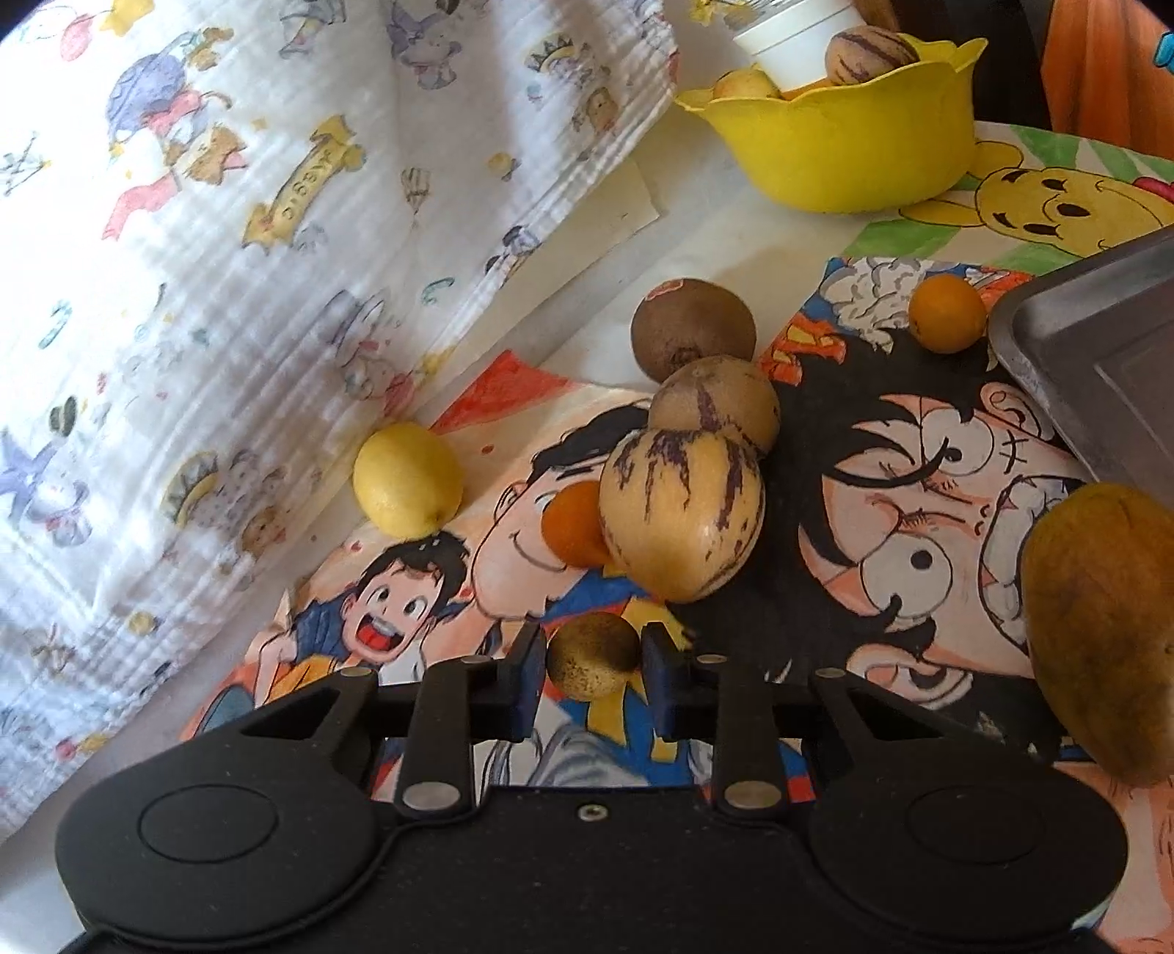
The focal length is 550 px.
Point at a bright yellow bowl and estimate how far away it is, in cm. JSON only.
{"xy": [843, 150], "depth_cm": 23.2}
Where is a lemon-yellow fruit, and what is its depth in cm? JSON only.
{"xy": [408, 478], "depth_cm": 24.6}
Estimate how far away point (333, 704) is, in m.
0.078
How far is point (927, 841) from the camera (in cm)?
4.3
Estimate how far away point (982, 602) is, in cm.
12.8
